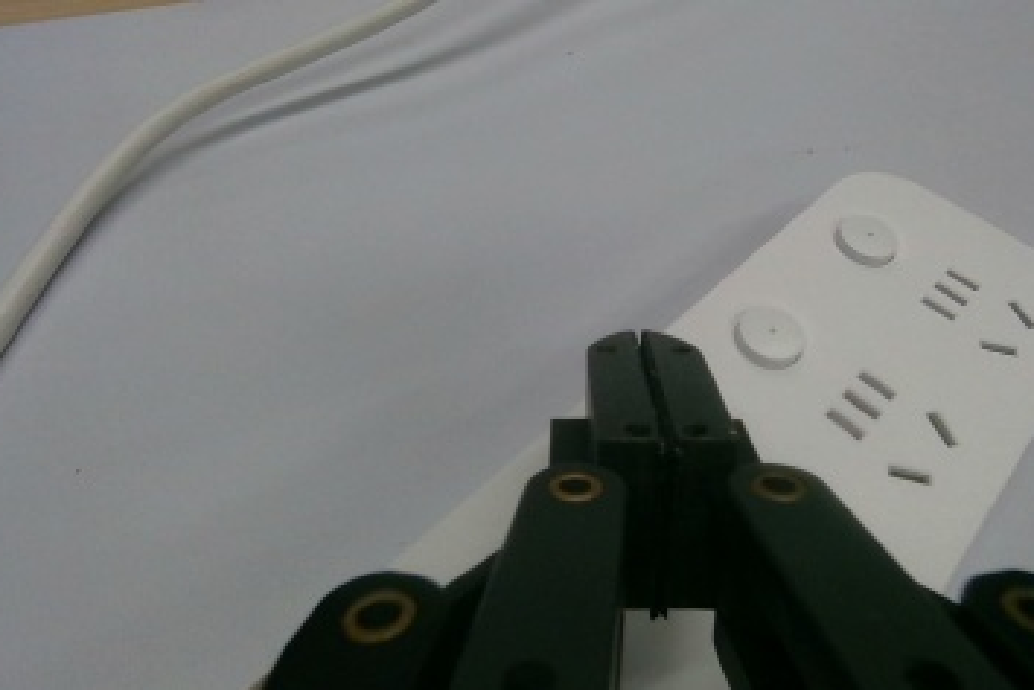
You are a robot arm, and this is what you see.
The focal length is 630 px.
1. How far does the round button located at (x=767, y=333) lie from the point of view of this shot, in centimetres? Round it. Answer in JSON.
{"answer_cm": 13}
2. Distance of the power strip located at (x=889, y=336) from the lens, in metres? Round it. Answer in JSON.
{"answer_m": 0.13}
